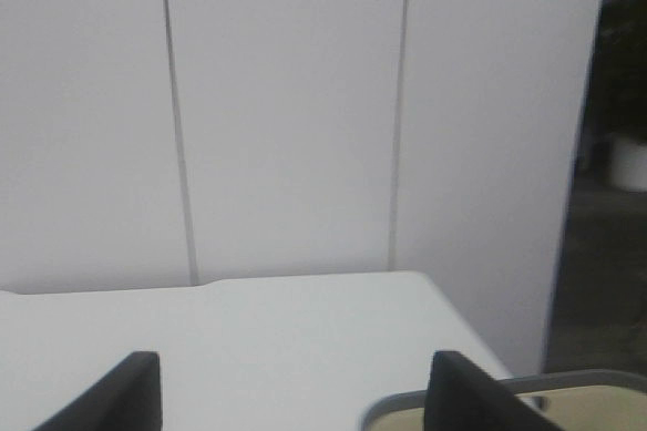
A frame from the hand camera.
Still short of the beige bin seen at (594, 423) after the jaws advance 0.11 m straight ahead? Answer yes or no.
Yes
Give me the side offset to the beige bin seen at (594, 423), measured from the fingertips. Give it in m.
right by 0.251
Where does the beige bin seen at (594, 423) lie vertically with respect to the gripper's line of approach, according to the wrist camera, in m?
down by 0.226
